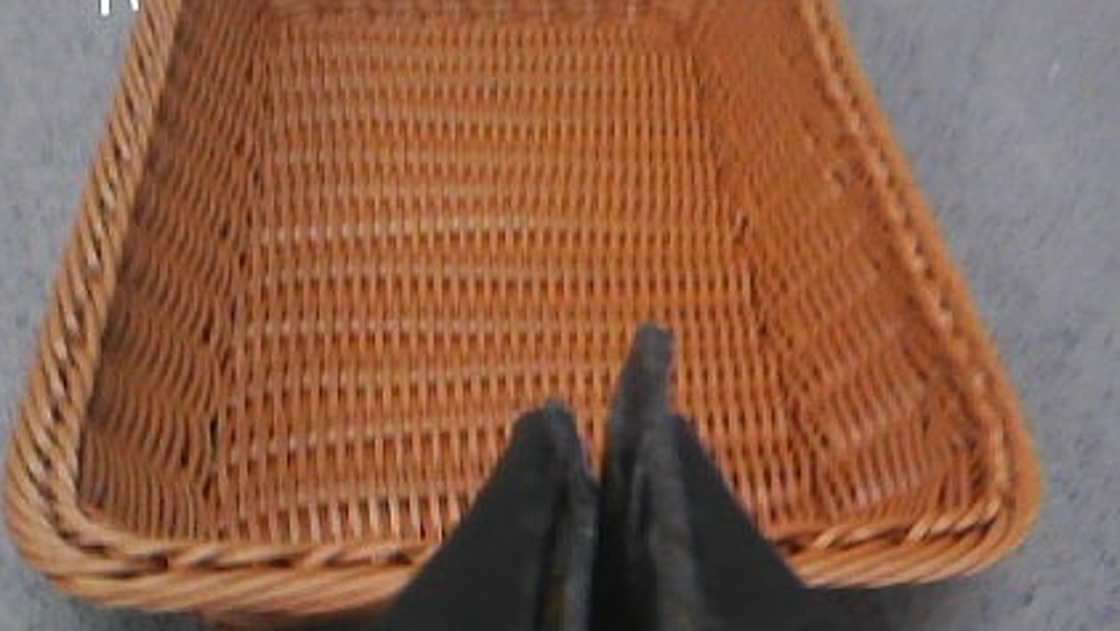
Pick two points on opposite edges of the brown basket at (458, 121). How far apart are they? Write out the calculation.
Actual span ~ 24.1 cm
Edges: (70, 240), (940, 240)
Span in pixels = 940 - 70 = 870 px
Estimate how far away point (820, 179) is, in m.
0.430
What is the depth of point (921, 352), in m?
0.364
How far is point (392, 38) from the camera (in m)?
0.527
